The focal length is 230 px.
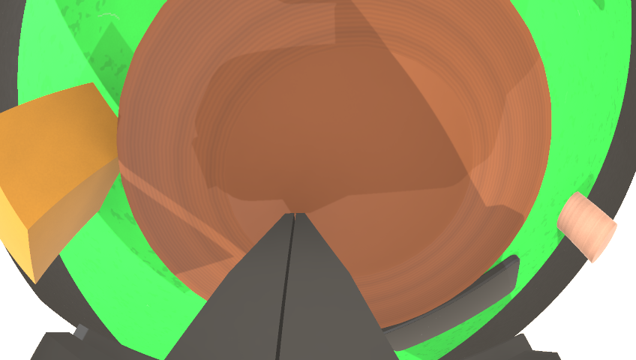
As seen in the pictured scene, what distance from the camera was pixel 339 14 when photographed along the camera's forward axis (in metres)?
0.062

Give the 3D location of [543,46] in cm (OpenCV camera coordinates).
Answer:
(12.1, -7.2, 6.9)

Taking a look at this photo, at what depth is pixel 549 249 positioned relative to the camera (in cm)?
15.0

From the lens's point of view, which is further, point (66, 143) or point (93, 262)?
point (93, 262)

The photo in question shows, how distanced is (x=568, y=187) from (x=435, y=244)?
0.476 feet

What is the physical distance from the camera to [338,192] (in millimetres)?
98

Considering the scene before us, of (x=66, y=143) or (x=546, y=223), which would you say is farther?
(x=546, y=223)

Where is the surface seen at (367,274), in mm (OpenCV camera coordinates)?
(28, 54, 124)

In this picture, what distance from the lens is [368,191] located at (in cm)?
9.9

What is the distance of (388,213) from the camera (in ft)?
0.343

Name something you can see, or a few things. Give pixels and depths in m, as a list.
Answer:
- block (72, 172): 0.049 m
- plate (337, 137): 0.087 m
- cylinder (573, 223): 0.110 m
- phone (457, 307): 0.152 m

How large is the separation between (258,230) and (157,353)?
33.4cm

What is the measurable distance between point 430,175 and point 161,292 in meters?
0.196

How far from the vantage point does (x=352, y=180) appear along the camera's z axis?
96 mm

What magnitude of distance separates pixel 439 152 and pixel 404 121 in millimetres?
23

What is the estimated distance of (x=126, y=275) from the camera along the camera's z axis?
13.0cm

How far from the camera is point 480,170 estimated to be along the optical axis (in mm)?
95
